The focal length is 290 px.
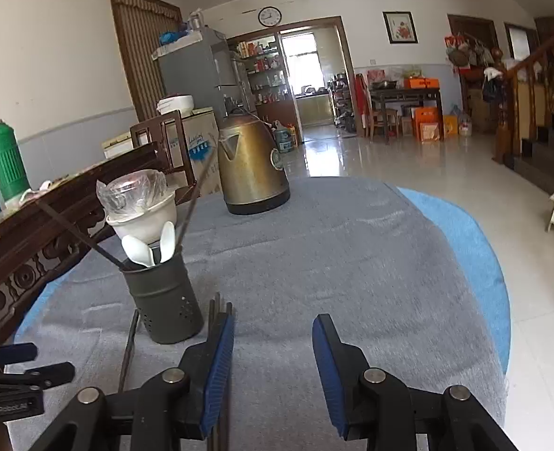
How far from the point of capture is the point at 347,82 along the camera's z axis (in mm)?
4018

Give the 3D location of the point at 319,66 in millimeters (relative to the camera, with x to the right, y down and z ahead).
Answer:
(697, -2573, 4141)

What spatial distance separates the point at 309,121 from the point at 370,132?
44.94 inches

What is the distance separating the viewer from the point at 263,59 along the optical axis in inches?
158.33

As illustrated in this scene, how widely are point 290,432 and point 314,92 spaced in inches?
191.31

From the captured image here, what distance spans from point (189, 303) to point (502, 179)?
8.988 feet

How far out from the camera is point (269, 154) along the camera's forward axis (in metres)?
0.608

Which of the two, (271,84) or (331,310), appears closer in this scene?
(331,310)

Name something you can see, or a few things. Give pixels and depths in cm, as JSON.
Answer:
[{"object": "brass kettle", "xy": [253, 169], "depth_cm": 59.8}, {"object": "cup", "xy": [166, 303], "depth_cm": 29.4}]

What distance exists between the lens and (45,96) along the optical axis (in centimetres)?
131.1

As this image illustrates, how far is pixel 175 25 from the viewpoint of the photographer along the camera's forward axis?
2956 mm

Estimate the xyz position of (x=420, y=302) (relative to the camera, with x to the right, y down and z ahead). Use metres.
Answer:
(0.165, 0.085, 0.293)

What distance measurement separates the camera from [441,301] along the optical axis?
0.280 m

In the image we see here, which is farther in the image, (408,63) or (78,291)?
(408,63)

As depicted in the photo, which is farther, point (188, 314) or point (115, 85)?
point (115, 85)

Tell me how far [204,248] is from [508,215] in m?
1.911

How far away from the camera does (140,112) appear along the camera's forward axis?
2.346 meters

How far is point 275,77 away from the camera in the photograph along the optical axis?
162.91 inches
